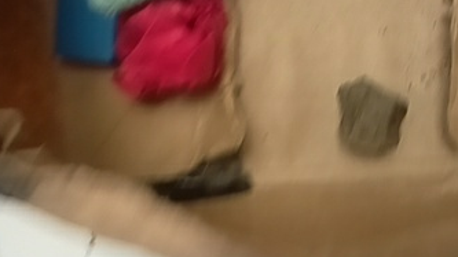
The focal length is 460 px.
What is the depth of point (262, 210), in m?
0.213
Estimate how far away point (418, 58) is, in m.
0.217
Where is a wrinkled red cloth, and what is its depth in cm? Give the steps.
Pixel: (171, 37)
Opposite edges: (117, 41), (223, 41)
Apparent size = 223 - 117 = 106 px
Physical size ~ 4.3 cm
Distance from the camera = focal length * physical size / apparent size = 460 * 4.3 / 106 = 18.7 cm
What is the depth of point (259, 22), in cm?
21.6
